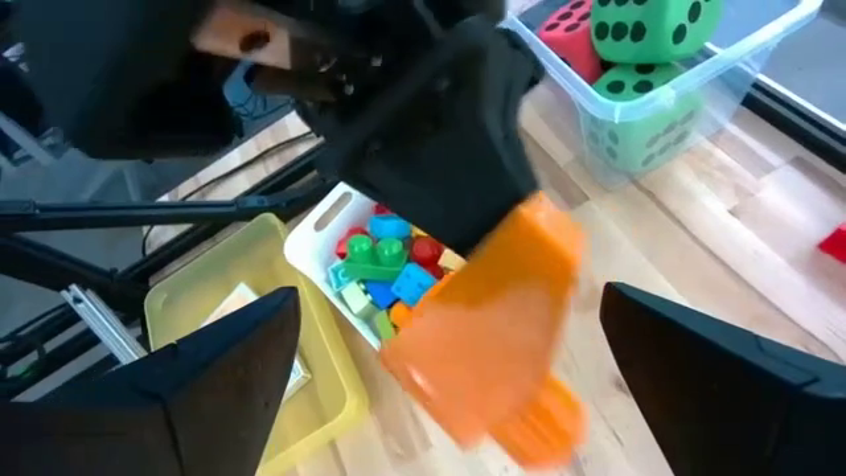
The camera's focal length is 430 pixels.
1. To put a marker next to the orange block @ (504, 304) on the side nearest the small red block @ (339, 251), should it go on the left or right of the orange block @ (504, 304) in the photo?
left
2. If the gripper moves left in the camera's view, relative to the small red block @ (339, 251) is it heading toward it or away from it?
toward it
